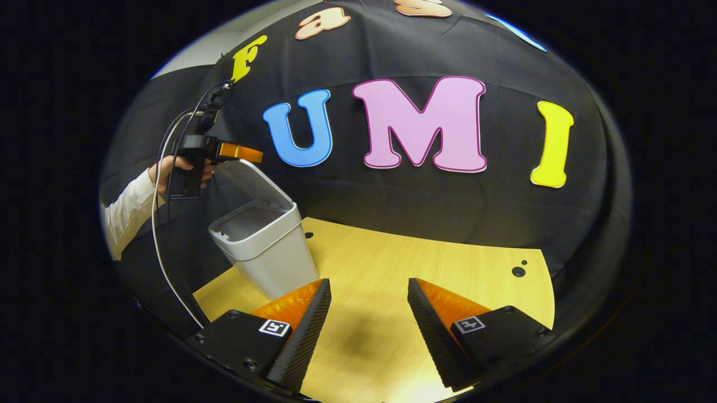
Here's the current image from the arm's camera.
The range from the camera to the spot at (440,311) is 0.085 m.
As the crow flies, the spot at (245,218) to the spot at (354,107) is 0.494 m.
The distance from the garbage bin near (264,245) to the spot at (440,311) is 0.354 m.
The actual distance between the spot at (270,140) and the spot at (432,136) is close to 0.612 m.
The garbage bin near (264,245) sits 0.330 m from the camera.
